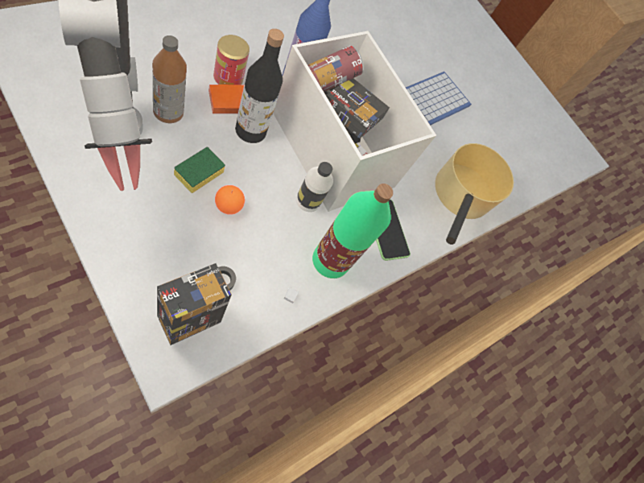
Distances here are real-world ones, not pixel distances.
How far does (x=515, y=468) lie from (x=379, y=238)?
1.273 metres

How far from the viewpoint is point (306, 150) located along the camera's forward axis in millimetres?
1176

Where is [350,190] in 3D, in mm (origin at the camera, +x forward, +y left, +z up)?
(1127, -64, 114)

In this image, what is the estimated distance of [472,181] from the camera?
4.425 ft

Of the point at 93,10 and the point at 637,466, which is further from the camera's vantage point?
the point at 637,466

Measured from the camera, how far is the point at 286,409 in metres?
1.760

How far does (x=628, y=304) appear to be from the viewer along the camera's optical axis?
2407mm

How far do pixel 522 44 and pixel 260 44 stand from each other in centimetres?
135.8

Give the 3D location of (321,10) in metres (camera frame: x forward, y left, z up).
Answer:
(1.118, 0.001, 0.511)

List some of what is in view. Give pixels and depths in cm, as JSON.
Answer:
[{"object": "sponge", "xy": [199, 170], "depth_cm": 109.8}, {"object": "bottle", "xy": [169, 82], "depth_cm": 104.3}, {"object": "box", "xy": [358, 105], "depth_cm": 110.6}]

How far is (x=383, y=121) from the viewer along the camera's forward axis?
120.8 centimetres

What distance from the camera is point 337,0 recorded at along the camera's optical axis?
1.503 meters

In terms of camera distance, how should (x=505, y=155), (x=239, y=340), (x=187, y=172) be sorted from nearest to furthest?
1. (x=239, y=340)
2. (x=187, y=172)
3. (x=505, y=155)

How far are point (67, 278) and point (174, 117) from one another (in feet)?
2.929

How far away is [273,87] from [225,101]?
20.6 centimetres

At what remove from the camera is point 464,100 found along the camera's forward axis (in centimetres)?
145.4

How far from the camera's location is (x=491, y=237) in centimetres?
234.0

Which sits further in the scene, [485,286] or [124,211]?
[485,286]
